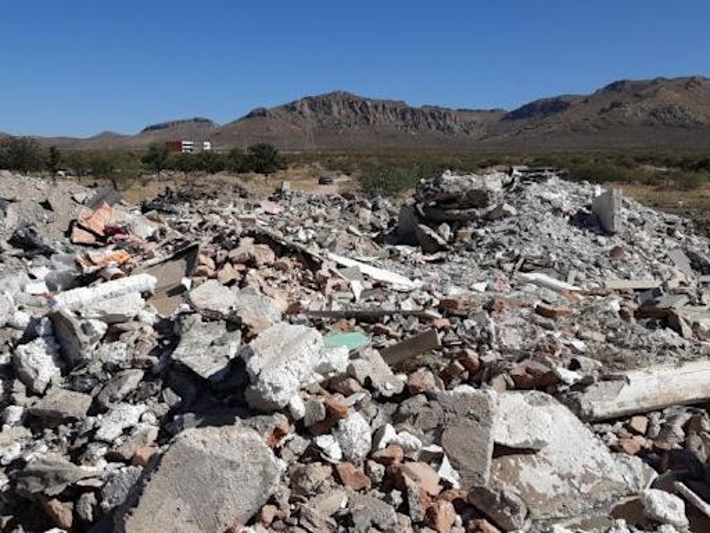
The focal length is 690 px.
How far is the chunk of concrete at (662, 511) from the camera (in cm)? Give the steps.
Edges: (640, 500), (686, 515)
Actual size: about 26.5 cm
Size in pixels = sqrt((686 - 640)^2 + (515 - 500)^2) = 48 px
Distance from the camera = focal length * actual size / size in pixels = 690 * 26.5 / 48 = 380.9 cm
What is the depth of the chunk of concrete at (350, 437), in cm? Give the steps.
Edges: (338, 421), (367, 455)
Actual size: about 26.9 cm
Size in pixels = sqrt((367 - 338)^2 + (455 - 421)^2) = 45 px
Distance from the camera = focal length * actual size / size in pixels = 690 * 26.9 / 45 = 412.5 cm
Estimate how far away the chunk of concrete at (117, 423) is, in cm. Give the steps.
Edges: (95, 440), (142, 404)
Actual size: about 39.0 cm
Size in pixels = sqrt((142 - 95)^2 + (440 - 404)^2) = 59 px
Distance from the camera = focal length * actual size / size in pixels = 690 * 39.0 / 59 = 456.1 cm
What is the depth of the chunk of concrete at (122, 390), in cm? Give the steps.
Edges: (98, 404), (141, 369)
Actual size: about 39.2 cm
Size in pixels = sqrt((141 - 98)^2 + (404 - 369)^2) = 55 px
Distance from the camera = focal length * actual size / size in pixels = 690 * 39.2 / 55 = 491.8 cm
